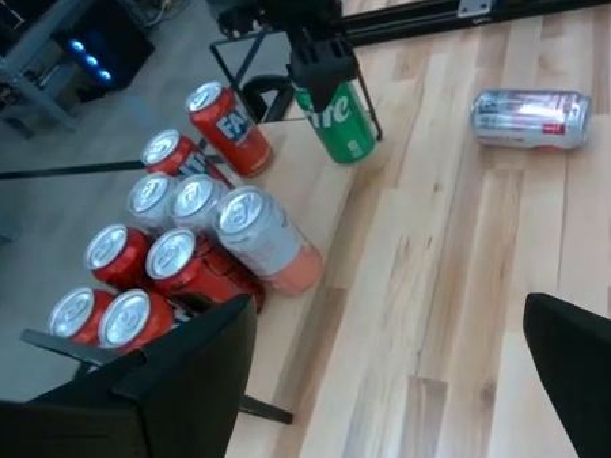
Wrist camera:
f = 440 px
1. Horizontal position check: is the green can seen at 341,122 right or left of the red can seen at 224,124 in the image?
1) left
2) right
2)
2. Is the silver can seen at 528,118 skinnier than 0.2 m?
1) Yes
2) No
1)
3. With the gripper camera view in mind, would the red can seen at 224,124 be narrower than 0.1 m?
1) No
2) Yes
2)
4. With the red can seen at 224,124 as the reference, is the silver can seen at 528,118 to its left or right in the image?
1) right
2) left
1)
